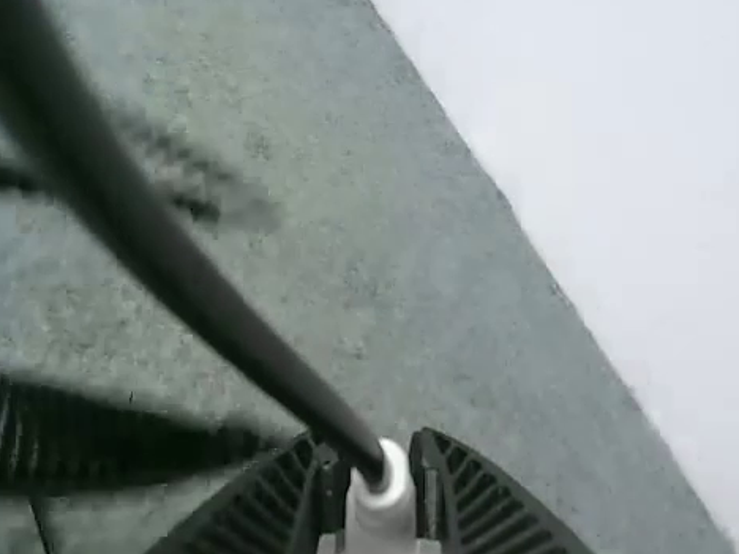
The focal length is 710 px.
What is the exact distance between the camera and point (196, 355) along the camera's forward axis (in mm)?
367

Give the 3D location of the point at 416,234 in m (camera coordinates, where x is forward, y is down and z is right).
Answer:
(0.475, -0.028, 0.031)

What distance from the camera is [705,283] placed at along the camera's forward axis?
1.564ft

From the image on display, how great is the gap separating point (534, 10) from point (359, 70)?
5.54 inches

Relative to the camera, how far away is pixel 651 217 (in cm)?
49.9

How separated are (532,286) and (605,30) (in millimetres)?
188

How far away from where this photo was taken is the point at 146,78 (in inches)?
17.88

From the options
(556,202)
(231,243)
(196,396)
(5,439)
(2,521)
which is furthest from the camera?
(556,202)

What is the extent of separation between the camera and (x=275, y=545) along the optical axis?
94mm

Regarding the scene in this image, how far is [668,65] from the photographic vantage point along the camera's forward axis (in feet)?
1.542

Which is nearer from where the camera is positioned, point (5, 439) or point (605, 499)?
point (5, 439)

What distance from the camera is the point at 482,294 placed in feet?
1.547

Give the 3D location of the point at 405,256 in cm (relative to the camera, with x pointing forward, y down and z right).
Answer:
(46.0, -1.3, 2.3)

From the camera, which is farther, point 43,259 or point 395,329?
point 395,329

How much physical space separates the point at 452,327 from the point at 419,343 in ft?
0.096

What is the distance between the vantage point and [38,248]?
36.7 cm

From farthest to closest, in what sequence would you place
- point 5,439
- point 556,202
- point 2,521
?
point 556,202 > point 2,521 > point 5,439

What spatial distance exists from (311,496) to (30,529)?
0.240m

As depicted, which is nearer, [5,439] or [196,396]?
[5,439]

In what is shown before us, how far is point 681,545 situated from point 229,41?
444 millimetres

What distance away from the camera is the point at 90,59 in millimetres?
446

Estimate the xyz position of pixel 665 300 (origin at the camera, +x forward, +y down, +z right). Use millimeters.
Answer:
(500, 17, 214)

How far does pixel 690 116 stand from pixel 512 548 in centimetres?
44.5
